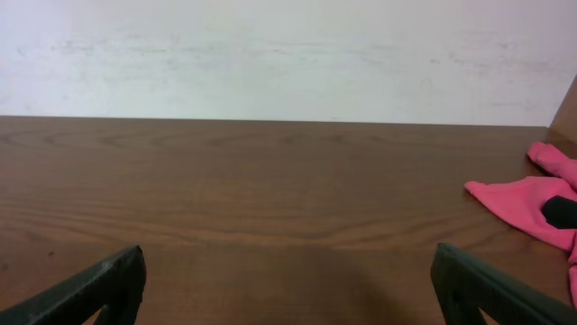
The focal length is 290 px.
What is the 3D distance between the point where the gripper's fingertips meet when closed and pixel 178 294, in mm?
216

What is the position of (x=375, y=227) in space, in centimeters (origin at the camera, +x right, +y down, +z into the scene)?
(10.6, 7.8, 34.7)

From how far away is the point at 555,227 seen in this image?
337mm

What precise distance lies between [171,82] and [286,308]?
1.573ft

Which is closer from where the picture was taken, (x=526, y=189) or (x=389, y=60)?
(x=526, y=189)

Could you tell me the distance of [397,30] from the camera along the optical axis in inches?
20.29

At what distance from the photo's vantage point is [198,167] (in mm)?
454

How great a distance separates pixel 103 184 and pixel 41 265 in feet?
0.459

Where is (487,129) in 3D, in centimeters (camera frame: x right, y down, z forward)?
(40.9, -6.4, 58.9)

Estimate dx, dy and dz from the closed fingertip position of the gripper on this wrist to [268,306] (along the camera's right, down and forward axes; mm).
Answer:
(-15, 94, 164)

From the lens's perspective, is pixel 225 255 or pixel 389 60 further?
pixel 389 60

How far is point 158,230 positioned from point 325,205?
205 mm

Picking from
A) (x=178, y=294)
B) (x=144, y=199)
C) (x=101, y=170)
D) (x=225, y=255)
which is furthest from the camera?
(x=101, y=170)

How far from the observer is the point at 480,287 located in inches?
2.85

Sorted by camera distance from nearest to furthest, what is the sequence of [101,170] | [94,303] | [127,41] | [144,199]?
[94,303] → [144,199] → [101,170] → [127,41]

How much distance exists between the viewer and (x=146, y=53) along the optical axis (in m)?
0.546

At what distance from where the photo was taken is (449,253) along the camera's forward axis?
0.086 m

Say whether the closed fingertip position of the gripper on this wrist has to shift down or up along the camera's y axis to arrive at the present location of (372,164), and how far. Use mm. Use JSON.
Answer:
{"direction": "up", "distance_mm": 29}

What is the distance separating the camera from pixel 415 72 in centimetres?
55.3

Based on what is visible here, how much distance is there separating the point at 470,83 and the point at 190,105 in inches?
21.77

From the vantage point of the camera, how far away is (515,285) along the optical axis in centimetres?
6.5

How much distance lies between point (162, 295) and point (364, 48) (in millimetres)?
494

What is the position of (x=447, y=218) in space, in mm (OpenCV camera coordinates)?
(200, 71, 360)

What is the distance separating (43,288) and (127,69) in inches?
16.67

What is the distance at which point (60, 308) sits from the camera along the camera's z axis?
0.200 feet

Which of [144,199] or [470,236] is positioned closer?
[470,236]

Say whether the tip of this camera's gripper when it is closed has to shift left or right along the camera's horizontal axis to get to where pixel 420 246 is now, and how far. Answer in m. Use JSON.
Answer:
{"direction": "right", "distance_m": 0.148}
